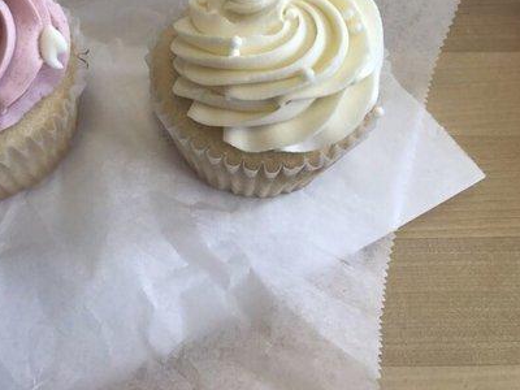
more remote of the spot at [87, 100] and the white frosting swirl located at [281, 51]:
the spot at [87, 100]
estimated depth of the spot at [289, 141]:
31.7 centimeters
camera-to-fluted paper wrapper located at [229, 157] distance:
32.5 centimeters
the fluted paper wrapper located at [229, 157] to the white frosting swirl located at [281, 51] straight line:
3.5 centimeters
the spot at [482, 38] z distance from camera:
37.4 centimeters
